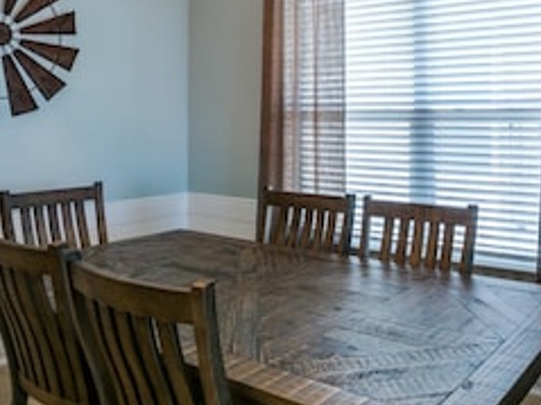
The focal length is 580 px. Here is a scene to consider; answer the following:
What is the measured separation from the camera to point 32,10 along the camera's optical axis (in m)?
3.21

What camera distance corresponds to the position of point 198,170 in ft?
13.3

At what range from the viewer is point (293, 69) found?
324 cm

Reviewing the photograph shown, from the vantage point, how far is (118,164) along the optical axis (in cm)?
374

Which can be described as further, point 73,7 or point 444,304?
point 73,7

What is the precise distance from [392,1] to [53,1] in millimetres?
1881

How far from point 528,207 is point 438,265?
0.71m

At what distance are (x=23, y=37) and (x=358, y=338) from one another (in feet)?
8.49

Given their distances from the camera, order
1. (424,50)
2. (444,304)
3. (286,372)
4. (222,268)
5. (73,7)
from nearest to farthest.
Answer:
(286,372) < (444,304) < (222,268) < (424,50) < (73,7)

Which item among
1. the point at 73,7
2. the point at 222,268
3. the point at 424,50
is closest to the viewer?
the point at 222,268

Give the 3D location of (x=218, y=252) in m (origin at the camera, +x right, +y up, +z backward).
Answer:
(-0.19, -0.18, -2.44)

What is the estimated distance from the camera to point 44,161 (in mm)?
3401

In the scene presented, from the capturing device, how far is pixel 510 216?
263 centimetres

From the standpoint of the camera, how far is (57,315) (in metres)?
1.62

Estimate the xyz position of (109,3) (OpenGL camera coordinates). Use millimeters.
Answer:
(-956, 1232, -3547)

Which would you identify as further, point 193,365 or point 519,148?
point 519,148

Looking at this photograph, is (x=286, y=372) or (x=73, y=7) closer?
(x=286, y=372)

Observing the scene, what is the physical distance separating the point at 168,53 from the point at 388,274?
8.11 feet

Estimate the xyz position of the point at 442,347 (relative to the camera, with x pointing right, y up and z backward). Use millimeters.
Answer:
(431, -344, -1453)

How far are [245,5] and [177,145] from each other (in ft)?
3.49

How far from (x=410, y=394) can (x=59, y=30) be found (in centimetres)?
290

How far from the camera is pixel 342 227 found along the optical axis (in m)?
2.44

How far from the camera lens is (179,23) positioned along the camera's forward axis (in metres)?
3.91
